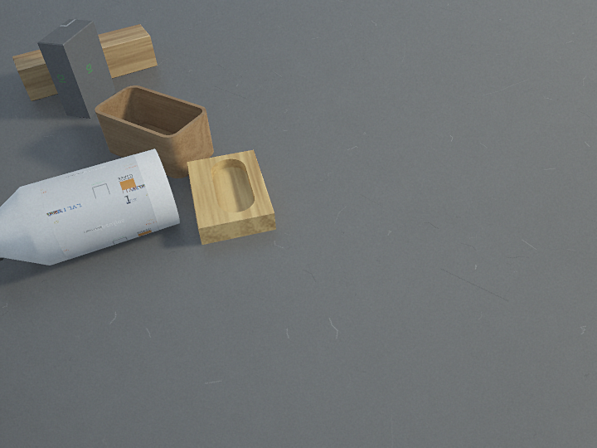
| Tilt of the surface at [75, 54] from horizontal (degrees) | 90 |
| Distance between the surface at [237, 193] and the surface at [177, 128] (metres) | 0.11 |
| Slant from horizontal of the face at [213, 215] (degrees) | 0 |
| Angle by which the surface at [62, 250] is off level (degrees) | 83 |
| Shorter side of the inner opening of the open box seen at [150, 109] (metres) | 0.04 |
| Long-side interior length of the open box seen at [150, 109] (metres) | 0.08 |
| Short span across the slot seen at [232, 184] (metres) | 0.03 |
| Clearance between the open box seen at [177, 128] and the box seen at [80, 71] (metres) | 0.05 |
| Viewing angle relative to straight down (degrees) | 46 |
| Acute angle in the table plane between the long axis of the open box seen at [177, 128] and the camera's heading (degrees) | 56 |
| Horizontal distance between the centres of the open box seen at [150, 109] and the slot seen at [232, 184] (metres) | 0.10 |
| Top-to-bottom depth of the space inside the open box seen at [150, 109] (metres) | 0.04 |
